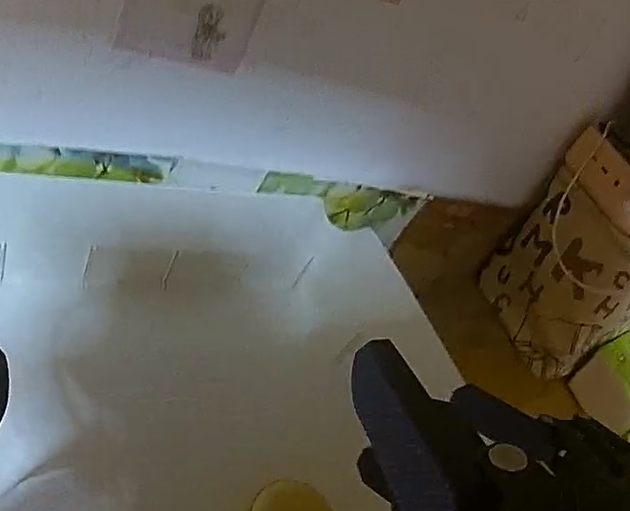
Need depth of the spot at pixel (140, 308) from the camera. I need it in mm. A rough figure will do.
350 mm
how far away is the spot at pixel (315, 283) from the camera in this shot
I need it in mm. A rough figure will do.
428 mm
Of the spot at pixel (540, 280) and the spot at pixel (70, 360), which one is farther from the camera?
The spot at pixel (540, 280)
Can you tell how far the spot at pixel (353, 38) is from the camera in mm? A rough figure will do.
303 mm
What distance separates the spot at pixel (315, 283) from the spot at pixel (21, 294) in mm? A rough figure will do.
220 mm
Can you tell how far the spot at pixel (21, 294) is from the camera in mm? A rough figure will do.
306 mm
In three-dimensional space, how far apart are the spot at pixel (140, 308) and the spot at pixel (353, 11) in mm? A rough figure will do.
232 mm
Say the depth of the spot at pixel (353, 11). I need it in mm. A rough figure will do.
290 mm
